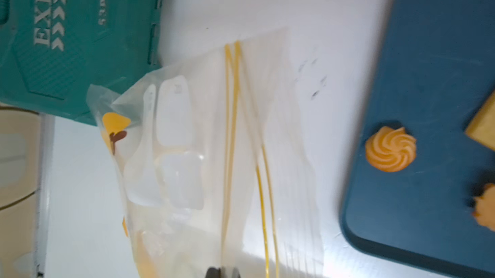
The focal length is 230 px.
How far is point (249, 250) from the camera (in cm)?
26.7
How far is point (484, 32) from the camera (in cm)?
19.3
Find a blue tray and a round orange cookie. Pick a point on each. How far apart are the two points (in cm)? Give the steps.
Blue tray: pixel (468, 29), depth ≈ 19.5 cm
Round orange cookie: pixel (392, 144), depth ≈ 20.9 cm
Difference in the image plane ≈ 10.9 cm
Depth difference = 20.9 − 19.5 = 1.4 cm
Distance = √(difference in the image plane² + depth difference²) = √(10.9² + 1.4²) = 11.0 cm
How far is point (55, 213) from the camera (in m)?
0.325
